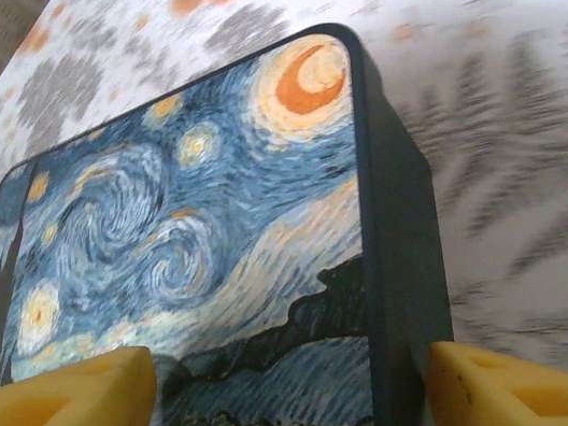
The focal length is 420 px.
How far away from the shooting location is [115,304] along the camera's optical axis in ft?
0.374

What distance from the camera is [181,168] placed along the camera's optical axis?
0.386ft

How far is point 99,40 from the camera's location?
0.365 metres

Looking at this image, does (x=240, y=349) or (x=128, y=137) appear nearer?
(x=240, y=349)

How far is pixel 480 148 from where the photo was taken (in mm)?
151

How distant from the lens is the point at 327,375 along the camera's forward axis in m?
0.077

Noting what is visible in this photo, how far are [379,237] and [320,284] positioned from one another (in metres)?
0.015

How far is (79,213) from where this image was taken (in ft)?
0.456

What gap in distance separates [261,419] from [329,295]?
2.7cm

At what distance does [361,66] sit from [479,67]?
0.091m

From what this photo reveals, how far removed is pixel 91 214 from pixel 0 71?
55.0 centimetres

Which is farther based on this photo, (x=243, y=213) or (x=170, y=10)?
(x=170, y=10)

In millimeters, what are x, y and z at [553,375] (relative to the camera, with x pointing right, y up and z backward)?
(47, -28, -73)

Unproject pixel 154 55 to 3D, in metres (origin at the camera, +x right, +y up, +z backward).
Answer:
(-0.094, 0.115, -0.302)

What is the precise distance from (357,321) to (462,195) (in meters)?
0.091

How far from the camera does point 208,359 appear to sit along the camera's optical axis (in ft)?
0.304

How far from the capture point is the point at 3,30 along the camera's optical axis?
0.529 metres

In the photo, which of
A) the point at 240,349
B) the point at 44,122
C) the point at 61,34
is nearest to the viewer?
the point at 240,349

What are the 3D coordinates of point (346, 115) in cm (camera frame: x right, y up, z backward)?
(1.4, 2.2, -9.3)

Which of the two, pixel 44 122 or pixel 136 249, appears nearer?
pixel 136 249

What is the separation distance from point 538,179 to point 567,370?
59 millimetres

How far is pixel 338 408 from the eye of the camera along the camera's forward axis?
7.4 cm

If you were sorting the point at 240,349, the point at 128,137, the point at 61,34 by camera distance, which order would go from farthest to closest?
the point at 61,34 → the point at 128,137 → the point at 240,349
